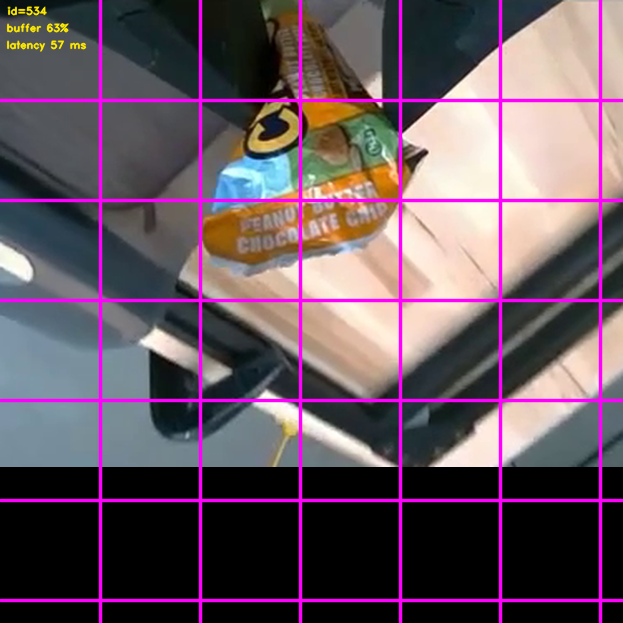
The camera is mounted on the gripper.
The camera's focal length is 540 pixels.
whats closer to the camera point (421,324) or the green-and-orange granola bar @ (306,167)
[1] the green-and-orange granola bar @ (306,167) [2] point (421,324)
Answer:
[1]
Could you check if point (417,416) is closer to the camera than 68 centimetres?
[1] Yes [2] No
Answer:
[1]
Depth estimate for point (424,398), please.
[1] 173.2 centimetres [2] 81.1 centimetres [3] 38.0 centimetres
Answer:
[3]
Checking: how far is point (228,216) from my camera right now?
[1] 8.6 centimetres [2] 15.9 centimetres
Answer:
[1]
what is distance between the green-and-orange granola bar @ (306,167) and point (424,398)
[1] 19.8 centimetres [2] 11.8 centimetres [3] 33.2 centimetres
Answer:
[3]
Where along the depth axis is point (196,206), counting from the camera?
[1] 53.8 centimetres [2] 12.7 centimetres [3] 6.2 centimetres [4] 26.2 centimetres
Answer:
[4]
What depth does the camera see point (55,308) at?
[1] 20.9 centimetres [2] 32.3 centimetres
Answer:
[1]
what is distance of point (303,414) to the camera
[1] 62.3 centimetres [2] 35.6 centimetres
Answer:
[2]
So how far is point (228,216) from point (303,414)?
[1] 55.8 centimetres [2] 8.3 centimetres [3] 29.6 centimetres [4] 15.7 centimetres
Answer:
[3]
